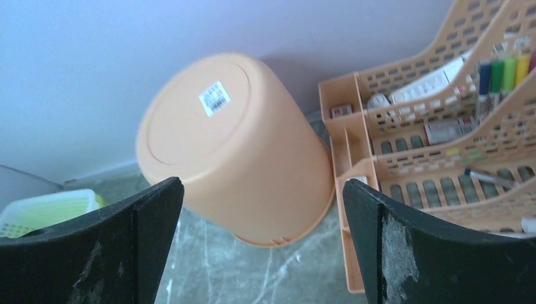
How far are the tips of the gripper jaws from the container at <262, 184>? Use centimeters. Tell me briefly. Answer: The gap from the gripper tips to the container at <262, 184> is around 16.7 cm.
